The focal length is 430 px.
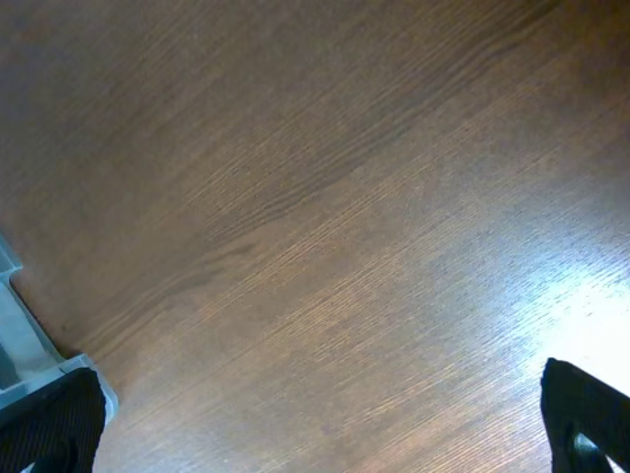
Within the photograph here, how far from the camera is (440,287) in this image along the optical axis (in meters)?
0.36

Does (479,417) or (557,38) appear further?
(479,417)

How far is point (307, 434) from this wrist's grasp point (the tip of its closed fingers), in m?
0.34

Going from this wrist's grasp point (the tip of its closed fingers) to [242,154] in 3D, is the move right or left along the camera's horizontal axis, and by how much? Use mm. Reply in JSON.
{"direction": "left", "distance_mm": 61}

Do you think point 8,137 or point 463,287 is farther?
point 8,137

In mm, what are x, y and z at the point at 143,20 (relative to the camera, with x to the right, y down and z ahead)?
(-148, -187, 362)

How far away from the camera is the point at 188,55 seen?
362 mm

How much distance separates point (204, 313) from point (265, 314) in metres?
0.06

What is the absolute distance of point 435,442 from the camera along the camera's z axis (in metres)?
0.38

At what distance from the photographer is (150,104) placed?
0.37m

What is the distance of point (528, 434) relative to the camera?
370mm

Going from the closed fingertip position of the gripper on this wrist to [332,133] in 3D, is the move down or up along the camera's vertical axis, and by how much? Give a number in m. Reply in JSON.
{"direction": "up", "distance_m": 0.121}

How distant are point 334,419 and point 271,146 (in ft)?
0.83

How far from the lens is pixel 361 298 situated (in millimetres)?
372

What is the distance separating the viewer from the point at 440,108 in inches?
13.53

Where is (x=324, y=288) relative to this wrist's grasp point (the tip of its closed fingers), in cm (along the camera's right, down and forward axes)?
(1.1, 1.1, 28.0)

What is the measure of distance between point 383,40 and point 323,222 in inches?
6.13

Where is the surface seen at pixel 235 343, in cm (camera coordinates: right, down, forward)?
(-7.4, 9.9, 39.2)

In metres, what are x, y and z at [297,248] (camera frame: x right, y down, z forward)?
(-0.016, 0.011, 0.373)

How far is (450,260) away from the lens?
0.36m

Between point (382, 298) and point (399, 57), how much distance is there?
200 millimetres

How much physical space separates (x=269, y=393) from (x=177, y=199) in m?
0.20

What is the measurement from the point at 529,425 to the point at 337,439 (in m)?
0.17

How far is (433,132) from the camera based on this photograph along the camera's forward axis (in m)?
0.35
